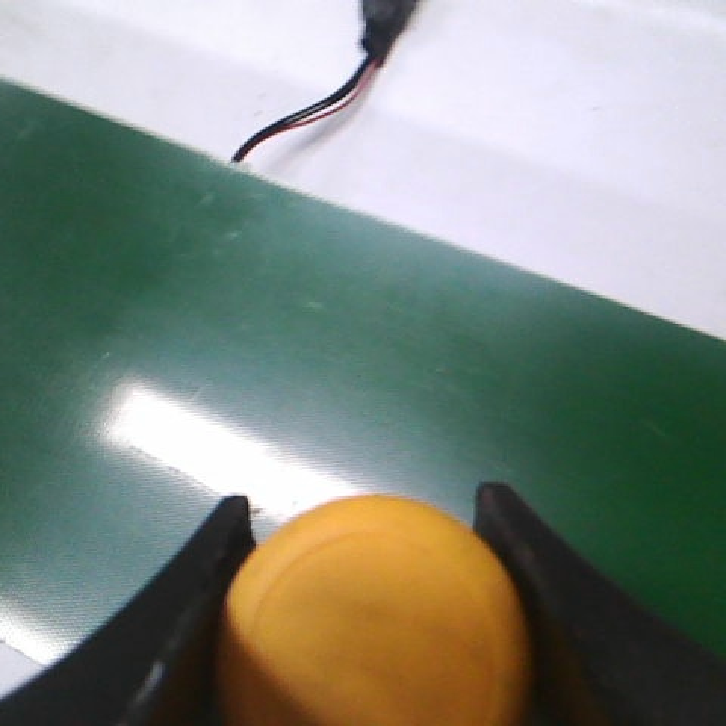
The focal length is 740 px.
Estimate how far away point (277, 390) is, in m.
0.205
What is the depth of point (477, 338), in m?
0.203
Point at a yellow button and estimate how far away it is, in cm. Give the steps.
Position in the image: (374, 613)
Endpoints: (226, 611), (521, 611)
Span in the image = 521 - 226 = 295 px
Actual span ~ 3.4 cm
Distance = focal length * actual span / span in the image = 740 * 3.4 / 295 = 8.5 cm
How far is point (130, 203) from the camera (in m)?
0.226
